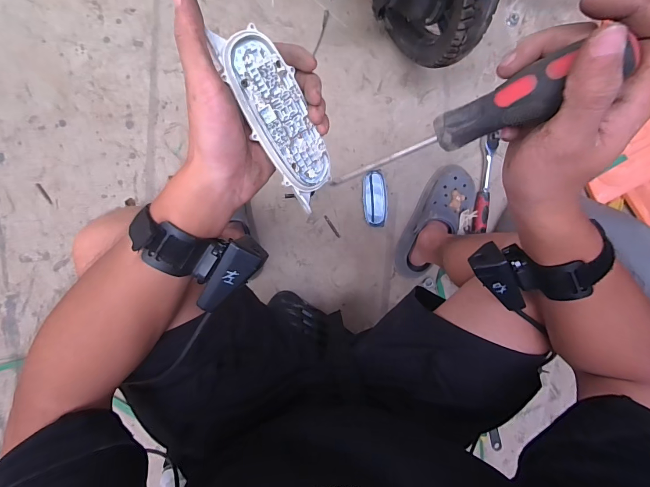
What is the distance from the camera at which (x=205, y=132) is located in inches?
9.04

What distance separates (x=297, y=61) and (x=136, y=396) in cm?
37.8

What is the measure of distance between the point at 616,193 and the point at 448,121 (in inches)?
34.40

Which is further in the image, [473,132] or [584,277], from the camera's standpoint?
[584,277]

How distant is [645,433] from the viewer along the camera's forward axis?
0.822 feet

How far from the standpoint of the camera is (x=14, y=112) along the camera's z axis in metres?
0.698

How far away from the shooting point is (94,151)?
72.4cm

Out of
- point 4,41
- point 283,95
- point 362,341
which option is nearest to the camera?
point 283,95

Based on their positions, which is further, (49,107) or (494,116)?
(49,107)

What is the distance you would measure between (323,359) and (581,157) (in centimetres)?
41.6

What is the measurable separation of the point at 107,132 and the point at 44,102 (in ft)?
0.436

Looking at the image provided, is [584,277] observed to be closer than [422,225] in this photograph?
Yes

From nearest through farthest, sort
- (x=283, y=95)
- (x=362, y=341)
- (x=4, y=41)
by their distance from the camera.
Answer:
(x=283, y=95)
(x=362, y=341)
(x=4, y=41)

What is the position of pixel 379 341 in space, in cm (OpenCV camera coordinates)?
(8.1, 14.5, 49.8)

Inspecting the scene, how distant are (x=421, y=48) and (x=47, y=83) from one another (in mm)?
775

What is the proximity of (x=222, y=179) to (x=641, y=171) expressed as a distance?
3.340 feet

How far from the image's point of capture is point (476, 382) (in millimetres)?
392

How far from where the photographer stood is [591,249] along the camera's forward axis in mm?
255

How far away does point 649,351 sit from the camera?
0.942 ft

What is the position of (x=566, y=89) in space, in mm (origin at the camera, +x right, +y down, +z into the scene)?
(128, -81, 178)

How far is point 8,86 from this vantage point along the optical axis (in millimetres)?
694

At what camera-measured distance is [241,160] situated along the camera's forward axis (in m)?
0.253

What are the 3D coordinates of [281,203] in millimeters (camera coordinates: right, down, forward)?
(-99, -91, 769)
